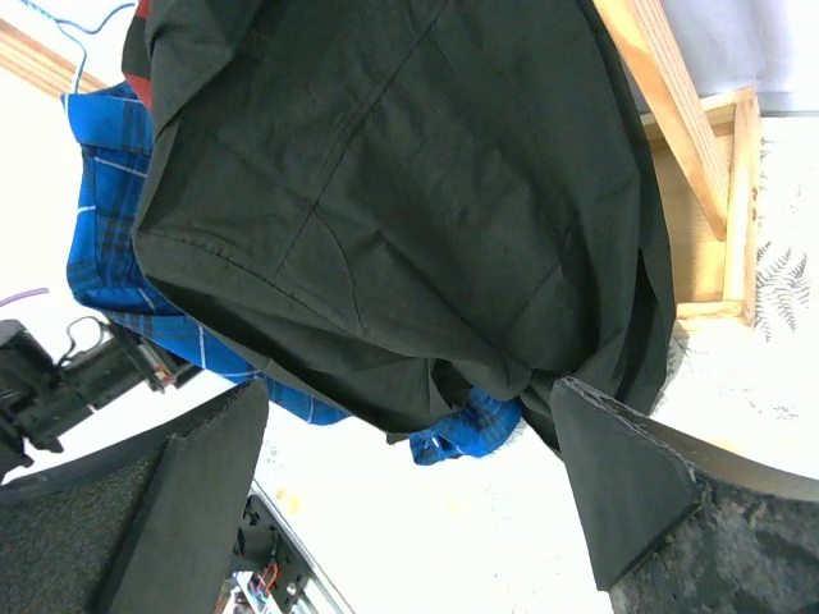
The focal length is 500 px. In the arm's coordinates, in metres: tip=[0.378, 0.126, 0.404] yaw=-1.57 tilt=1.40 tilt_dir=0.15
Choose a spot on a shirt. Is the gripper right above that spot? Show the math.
Shirt: at (109, 120)
Where the gripper would land: (713, 498)
Gap right in the image ≈ -0.315 m
Gap up in the image ≈ 0.294 m
Image right, in the arm's axes = (cos(yaw), sin(yaw)) = (cos(-1.57), sin(-1.57)) = (0.001, -1.000)
Image up, in the arm's axes = (-sin(yaw), cos(yaw)) = (1.000, 0.001)
Move = gap right × image right + gap up × image up = -0.315 × (0.001, -1.000) + 0.294 × (1.000, 0.001) = (0.294, 0.315) m
Target = tip + move = (0.378, 0.126) + (0.294, 0.315) = (0.672, 0.441) m
Distance to move = √(0.294² + 0.315²) = 0.431 m
Lined up (within 0.02 m)? 0.431 ≥ 0.02, so no
